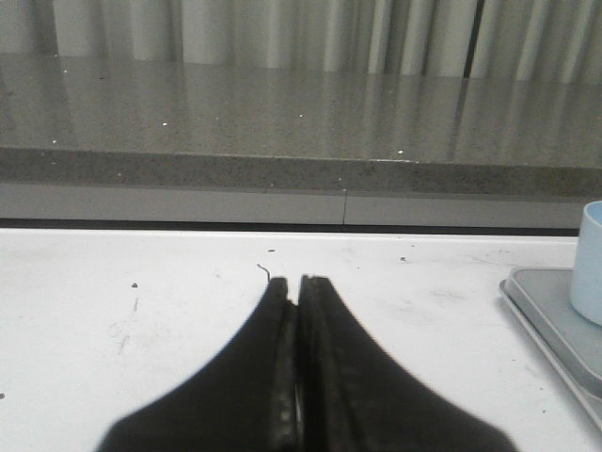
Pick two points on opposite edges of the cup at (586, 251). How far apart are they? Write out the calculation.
Real span ≈ 8.7 cm
Opposite edges: (586, 206), (586, 316)
Span in the image = 316 - 206 = 110 px
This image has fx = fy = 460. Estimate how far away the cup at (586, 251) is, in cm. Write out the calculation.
Depth = focal length × real span / span in the image = 460 × 8.7 / 110 = 36.4 cm
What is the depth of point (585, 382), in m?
0.322
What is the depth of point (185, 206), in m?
0.536
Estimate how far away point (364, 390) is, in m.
0.069
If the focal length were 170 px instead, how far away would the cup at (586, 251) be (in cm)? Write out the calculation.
Depth = focal length × real span / span in the image = 170 × 8.7 / 110 = 13.4 cm
